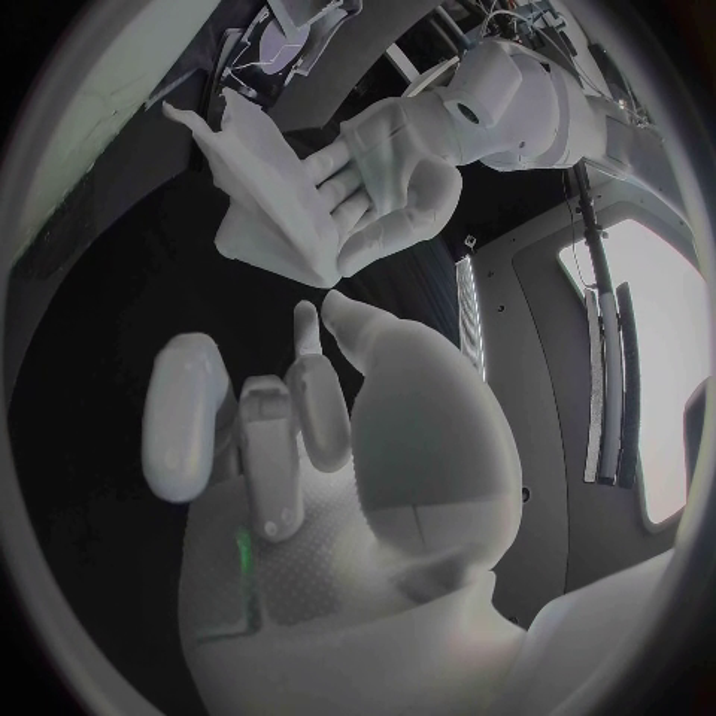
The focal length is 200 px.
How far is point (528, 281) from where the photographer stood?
1.425 meters

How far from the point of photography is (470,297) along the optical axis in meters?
2.036

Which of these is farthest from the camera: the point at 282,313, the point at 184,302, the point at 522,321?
the point at 522,321

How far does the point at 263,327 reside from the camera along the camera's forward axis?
541 millimetres

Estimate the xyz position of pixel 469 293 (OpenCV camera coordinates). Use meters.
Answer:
(1.370, -0.609, 2.083)

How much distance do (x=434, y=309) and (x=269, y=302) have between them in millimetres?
1351

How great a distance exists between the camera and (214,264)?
456 mm

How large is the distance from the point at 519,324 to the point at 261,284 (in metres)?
1.923

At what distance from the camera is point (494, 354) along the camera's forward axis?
1.516 m

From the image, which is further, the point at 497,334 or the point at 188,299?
the point at 497,334

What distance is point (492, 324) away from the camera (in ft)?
5.405

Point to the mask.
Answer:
(251, 202)

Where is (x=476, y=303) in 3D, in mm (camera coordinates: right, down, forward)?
(1364, -479, 1934)

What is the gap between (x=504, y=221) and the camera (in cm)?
181.5

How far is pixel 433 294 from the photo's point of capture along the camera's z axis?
5.180 feet

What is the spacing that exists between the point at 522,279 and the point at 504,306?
304 millimetres

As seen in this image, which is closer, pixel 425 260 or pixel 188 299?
pixel 188 299

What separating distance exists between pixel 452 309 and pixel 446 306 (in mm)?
167
